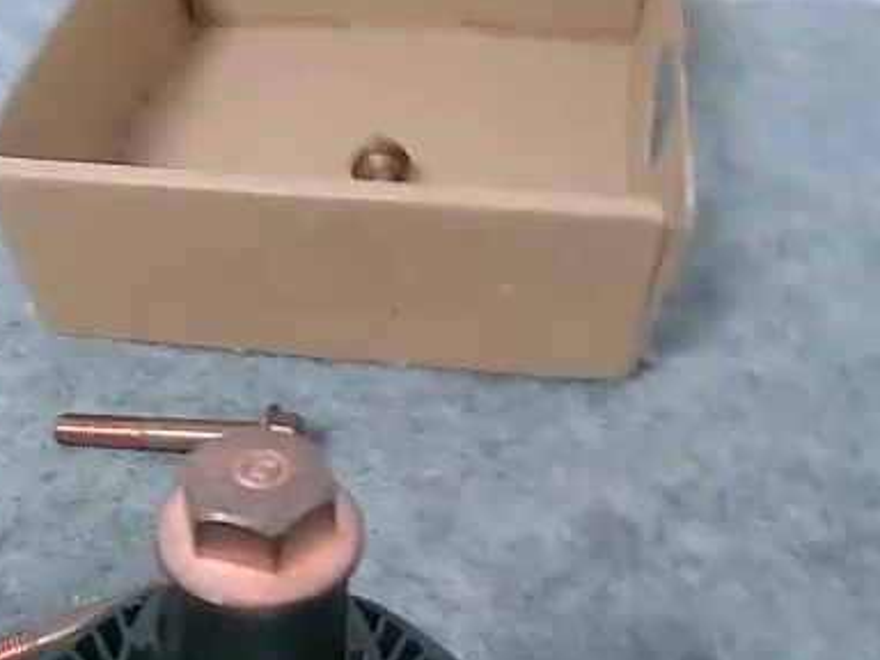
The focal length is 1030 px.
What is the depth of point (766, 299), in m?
0.325
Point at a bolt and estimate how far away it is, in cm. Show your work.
Pixel: (115, 431)
Opposite edges: (56, 436), (303, 425)
Span in pixels = sqrt((303 - 56)^2 + (436 - 425)^2) = 247 px
Real span ≈ 7.5 cm
Depth = focal length * real span / span in pixels = 1030 * 7.5 / 247 = 31.3 cm
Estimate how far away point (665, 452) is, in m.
0.295
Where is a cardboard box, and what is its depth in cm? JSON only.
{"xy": [491, 24], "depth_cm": 41.4}
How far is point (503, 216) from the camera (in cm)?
25.8
